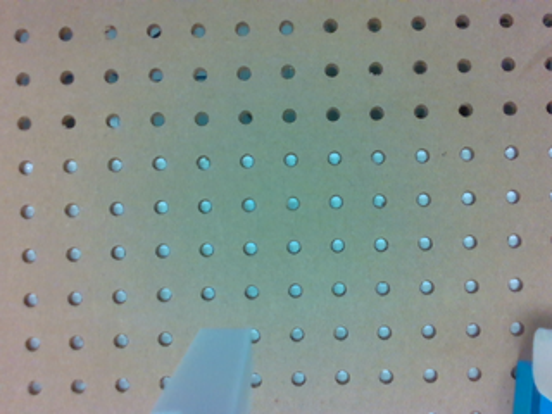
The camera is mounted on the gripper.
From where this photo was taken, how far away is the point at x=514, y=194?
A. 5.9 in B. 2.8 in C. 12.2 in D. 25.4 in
C. 12.2 in
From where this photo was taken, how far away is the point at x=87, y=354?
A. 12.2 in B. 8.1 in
A. 12.2 in
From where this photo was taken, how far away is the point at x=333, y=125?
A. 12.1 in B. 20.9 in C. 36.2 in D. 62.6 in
A. 12.1 in
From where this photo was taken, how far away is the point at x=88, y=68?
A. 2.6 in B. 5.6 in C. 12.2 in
C. 12.2 in
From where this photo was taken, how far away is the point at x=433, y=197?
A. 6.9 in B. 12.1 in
B. 12.1 in
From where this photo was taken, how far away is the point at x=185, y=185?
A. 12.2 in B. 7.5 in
A. 12.2 in
